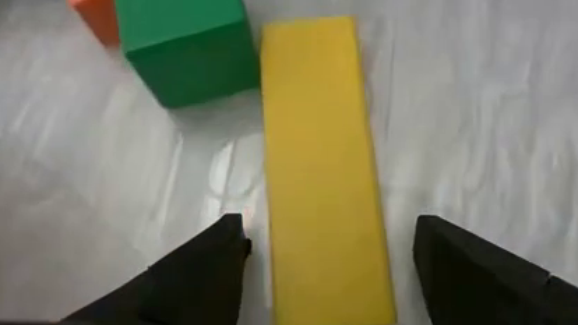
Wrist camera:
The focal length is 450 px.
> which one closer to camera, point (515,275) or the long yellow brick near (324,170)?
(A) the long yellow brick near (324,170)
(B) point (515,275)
B
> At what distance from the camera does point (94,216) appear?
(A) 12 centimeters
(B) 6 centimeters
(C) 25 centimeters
A
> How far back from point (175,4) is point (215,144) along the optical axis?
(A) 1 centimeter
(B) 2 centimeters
B
